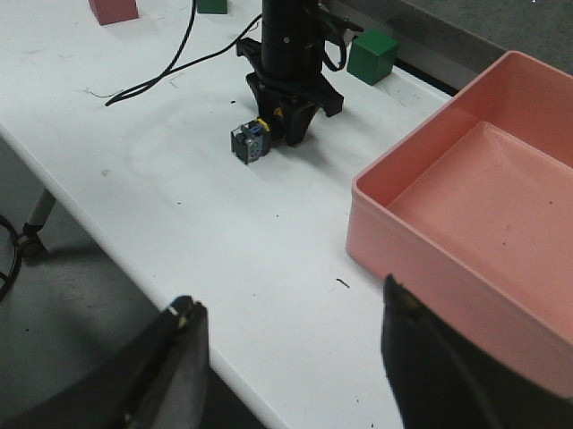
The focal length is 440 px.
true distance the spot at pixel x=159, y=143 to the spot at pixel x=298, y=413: 34.0 centimeters
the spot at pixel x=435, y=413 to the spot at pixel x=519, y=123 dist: 56.8 centimeters
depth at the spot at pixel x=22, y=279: 119.9 centimeters
